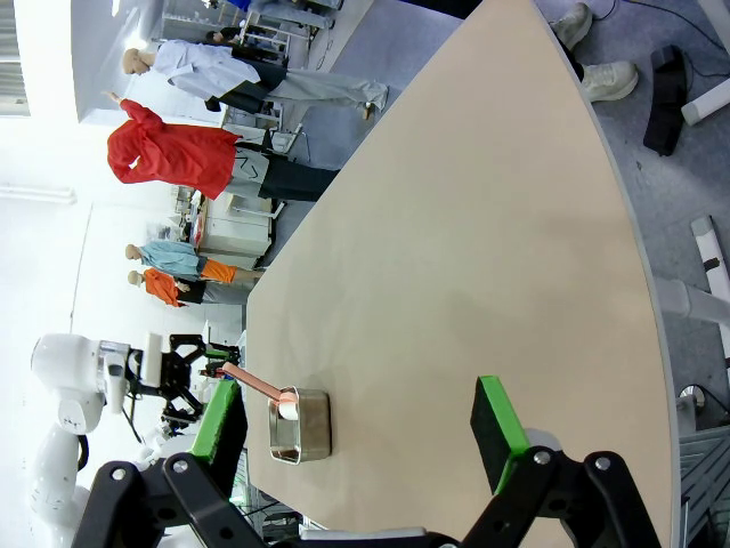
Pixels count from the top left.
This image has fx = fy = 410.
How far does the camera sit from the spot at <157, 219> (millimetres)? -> about 4511 mm
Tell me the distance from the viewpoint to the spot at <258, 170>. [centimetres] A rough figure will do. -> about 235 cm
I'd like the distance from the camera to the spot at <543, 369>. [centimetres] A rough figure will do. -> about 29 cm
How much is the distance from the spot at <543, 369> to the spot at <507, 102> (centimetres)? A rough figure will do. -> about 24 cm
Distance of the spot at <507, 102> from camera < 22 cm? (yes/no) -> no
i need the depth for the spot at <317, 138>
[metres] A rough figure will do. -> about 3.53 m
